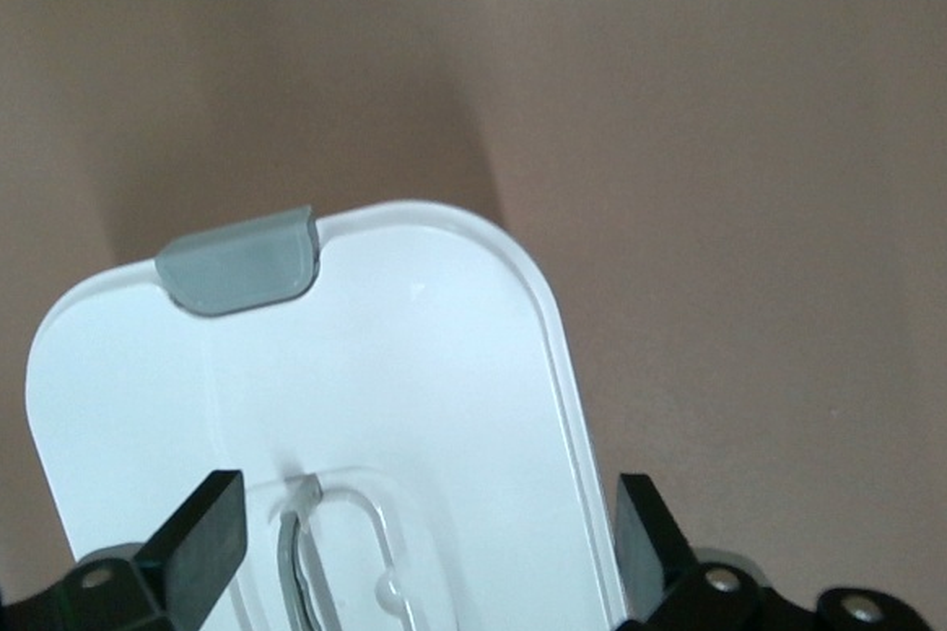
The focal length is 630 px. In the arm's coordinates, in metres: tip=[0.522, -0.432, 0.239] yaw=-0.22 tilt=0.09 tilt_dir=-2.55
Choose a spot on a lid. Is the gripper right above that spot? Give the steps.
Lid: at (394, 409)
Spot straight below the gripper: (458, 389)
Error right in the image ≈ -0.027 m
Error up in the image ≈ -0.008 m
Image right, in the arm's axes = (cos(yaw), sin(yaw)) = (cos(-0.22), sin(-0.22)) = (0.976, -0.218)
Image up, in the arm's axes = (-sin(yaw), cos(yaw)) = (0.218, 0.976)
Move = error right · image right + error up · image up = -0.027 · (0.976, -0.218) + (-0.008) · (0.218, 0.976) = (-0.028, -0.002) m
Goal = tip + move = (0.522, -0.432) + (-0.028, -0.002) = (0.494, -0.434) m
Distance to move = √((-0.028)² + (-0.002)²) = 0.028 m
Lined up (within 0.02 m)? 0.028 ≥ 0.02, so no
